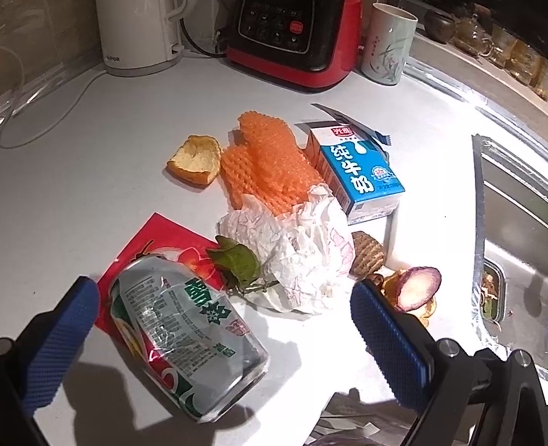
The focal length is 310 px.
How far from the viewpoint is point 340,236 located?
24.7 centimetres

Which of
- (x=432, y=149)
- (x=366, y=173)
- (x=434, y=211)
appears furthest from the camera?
(x=432, y=149)

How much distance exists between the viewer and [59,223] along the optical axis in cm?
25.7

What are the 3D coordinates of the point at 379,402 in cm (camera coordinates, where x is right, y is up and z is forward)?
(9.0, -14.3, 20.7)

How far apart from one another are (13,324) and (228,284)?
20.1cm

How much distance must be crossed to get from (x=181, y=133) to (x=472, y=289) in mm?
383

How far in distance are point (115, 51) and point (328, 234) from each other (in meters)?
0.441

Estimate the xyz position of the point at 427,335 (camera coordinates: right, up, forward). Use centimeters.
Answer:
(4.7, -3.4, 8.1)

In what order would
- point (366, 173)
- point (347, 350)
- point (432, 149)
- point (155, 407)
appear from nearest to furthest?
point (155, 407) < point (347, 350) < point (366, 173) < point (432, 149)

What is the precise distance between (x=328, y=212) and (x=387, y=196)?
7.3 cm

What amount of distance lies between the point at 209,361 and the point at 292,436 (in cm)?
9.7

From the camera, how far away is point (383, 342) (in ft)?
0.298

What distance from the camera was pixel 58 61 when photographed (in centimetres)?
39.2

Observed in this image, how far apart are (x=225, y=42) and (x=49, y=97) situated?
33.5 cm

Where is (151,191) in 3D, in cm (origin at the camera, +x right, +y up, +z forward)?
(-12.4, 3.1, 29.7)

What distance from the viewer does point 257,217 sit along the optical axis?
0.263m

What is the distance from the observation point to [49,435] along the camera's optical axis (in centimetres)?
14.6

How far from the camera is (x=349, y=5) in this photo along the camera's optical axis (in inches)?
14.56

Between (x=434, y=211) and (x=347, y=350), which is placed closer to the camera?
(x=347, y=350)

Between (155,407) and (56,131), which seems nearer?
(155,407)

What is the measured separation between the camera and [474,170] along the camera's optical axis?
1.292 feet

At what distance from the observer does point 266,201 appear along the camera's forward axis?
27.1 cm

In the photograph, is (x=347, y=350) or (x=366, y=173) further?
(x=366, y=173)
